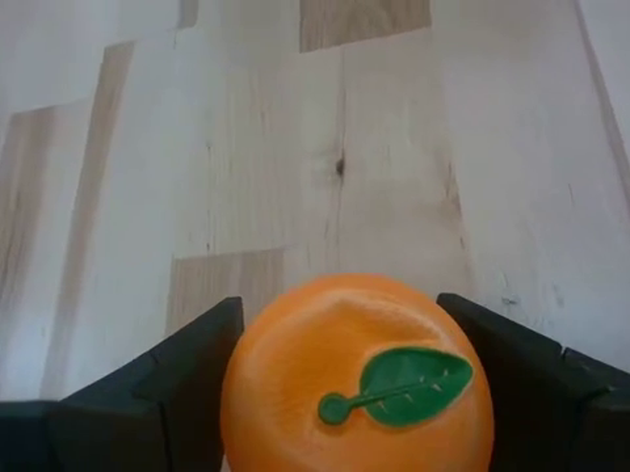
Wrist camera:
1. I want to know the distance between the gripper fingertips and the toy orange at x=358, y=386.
I'd put it at 38 millimeters.
